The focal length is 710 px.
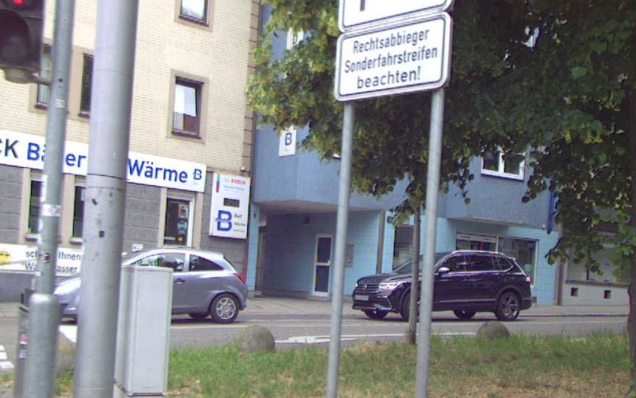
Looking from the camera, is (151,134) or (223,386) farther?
(151,134)

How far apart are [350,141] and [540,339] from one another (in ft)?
18.0

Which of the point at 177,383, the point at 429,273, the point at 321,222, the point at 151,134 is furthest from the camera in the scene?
the point at 321,222

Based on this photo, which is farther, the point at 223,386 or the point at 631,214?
the point at 223,386

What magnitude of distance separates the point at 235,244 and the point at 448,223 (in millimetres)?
6801

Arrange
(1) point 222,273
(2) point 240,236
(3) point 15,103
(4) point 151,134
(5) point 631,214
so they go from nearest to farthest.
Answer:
(5) point 631,214 < (1) point 222,273 < (3) point 15,103 < (4) point 151,134 < (2) point 240,236

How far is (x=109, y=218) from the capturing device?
18.5 ft

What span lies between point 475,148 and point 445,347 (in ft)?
7.62

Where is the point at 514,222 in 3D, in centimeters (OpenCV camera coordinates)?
(658, 78, 2418)

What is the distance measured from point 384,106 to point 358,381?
98.6 inches

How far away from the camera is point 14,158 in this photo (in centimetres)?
1780

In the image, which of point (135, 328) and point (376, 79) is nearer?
point (376, 79)

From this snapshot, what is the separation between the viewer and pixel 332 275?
908 inches

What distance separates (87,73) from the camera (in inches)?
225

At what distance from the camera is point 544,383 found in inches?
277

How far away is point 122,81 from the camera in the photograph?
5.68m

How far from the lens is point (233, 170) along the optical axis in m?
21.7

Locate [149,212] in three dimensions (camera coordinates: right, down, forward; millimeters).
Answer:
(-4789, 367, 20033)

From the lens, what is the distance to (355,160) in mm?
6717

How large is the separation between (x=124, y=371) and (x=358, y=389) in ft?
7.15

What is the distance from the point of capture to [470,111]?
19.0 ft

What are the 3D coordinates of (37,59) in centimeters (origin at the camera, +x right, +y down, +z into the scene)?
(-152, -72, 386)

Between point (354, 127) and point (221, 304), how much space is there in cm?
889
